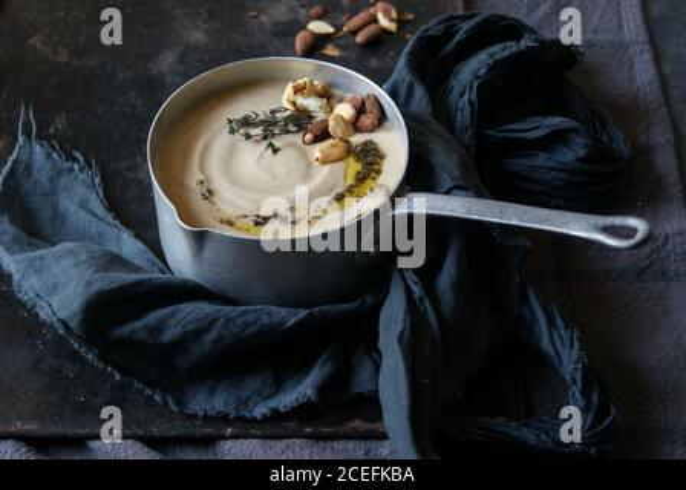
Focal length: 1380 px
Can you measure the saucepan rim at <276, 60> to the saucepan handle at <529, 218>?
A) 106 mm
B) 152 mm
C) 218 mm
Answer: C) 218 mm
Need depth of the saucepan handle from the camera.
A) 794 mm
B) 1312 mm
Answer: A) 794 mm
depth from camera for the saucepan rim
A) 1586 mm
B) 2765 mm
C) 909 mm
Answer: C) 909 mm
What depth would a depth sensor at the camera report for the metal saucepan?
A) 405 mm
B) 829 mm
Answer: B) 829 mm
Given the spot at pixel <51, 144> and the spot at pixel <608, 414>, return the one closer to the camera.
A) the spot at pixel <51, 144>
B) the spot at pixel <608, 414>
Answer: B) the spot at pixel <608, 414>
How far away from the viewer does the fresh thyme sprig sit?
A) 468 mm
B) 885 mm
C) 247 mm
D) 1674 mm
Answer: B) 885 mm
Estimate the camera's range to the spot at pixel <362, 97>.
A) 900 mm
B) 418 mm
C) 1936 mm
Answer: A) 900 mm
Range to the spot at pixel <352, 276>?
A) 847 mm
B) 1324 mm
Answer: A) 847 mm
